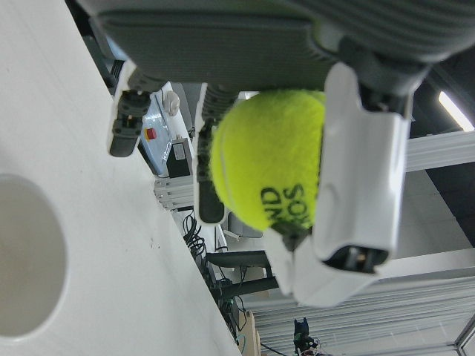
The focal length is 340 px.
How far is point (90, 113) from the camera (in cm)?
48.9
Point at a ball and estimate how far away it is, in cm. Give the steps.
Position in the image: (266, 146)
Opposite edges: (258, 229), (271, 91)
Size in pixels = √((271 - 258)² + (229 - 91)²) = 139 px
Actual size ≈ 4.7 cm
Depth = focal length · actual size / size in pixels = 340 · 4.7 / 139 = 11.5 cm
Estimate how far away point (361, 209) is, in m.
0.075
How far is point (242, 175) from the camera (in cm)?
11.4
